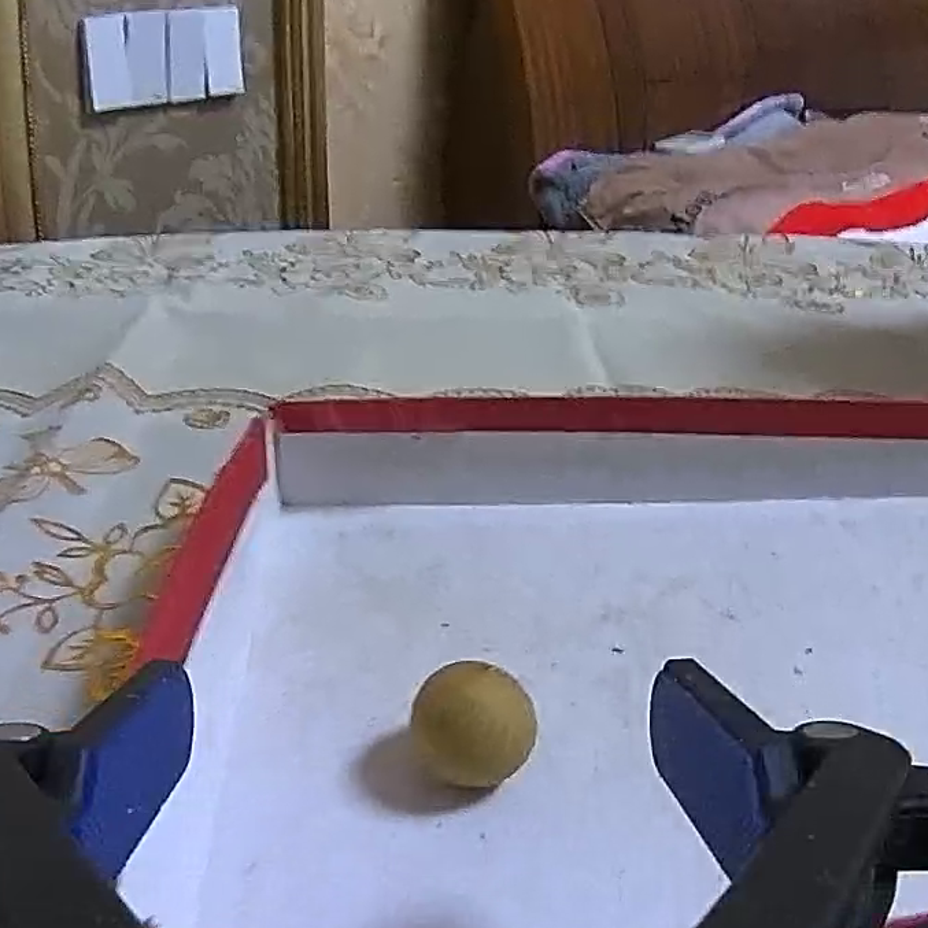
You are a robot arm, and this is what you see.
<question>To put the tray at (709, 420) where the small fruit at (472, 724) is, should it go right or left in the photo?</question>
<answer>Left</answer>
<question>In terms of width, is the small fruit at (472, 724) smaller than 0.013 meters?</question>
<answer>No</answer>
<question>The tray at (709, 420) is staying where it is; to get the small fruit at (472, 724) there, must it go farther from the camera or closer to it?</question>
<answer>Farther</answer>
<question>Moving the small fruit at (472, 724) toward the tray at (709, 420): up or down, as seen in the picture?</question>
<answer>Up</answer>
